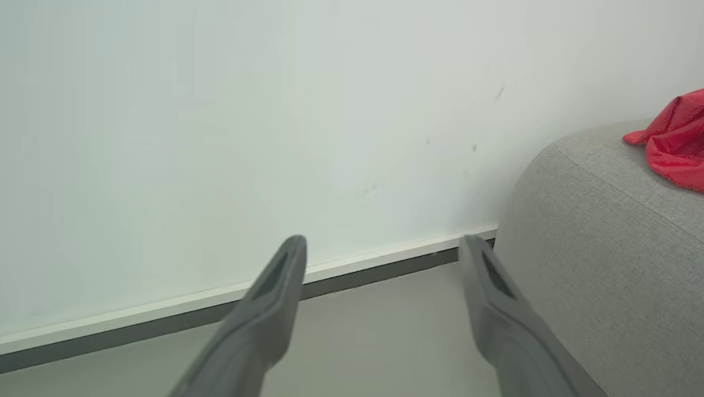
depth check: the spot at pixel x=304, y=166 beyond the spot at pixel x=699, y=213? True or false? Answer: True.
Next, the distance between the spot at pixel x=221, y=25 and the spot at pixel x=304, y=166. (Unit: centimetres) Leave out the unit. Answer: 20.0
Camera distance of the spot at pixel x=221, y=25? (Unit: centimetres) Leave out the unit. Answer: 44.9
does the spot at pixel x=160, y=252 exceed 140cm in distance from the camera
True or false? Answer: False.
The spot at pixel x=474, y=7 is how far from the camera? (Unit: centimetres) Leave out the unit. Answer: 52.7
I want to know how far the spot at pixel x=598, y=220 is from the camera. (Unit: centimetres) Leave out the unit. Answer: 42.2
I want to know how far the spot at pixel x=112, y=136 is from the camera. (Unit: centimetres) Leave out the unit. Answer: 46.7
